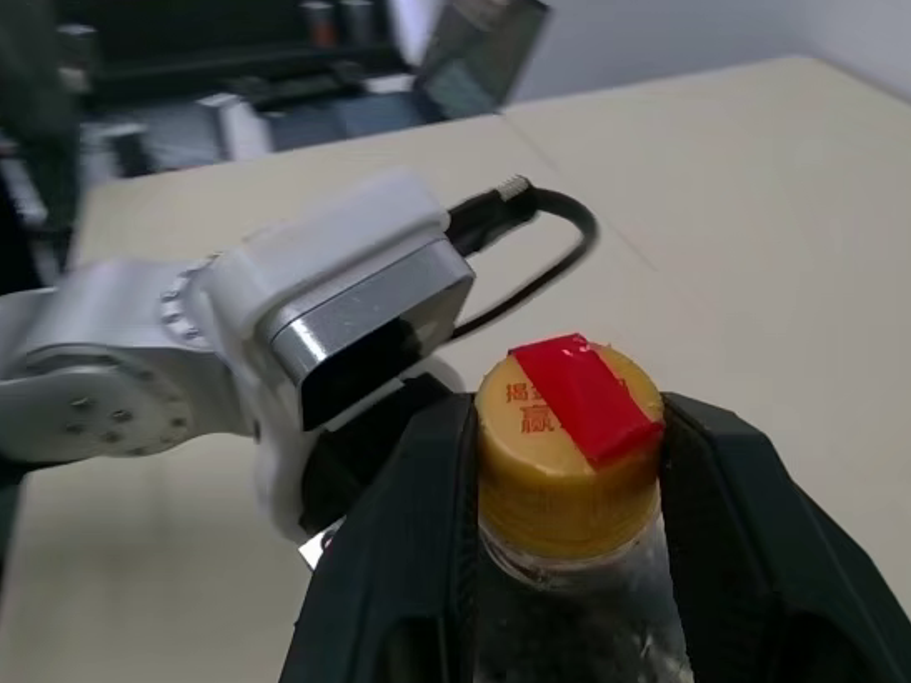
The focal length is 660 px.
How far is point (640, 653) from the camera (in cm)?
11.4
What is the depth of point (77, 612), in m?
0.286
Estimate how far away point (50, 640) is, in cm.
27.7
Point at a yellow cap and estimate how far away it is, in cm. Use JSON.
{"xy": [560, 508], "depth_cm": 8.8}
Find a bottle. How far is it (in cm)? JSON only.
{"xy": [582, 660], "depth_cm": 11.3}
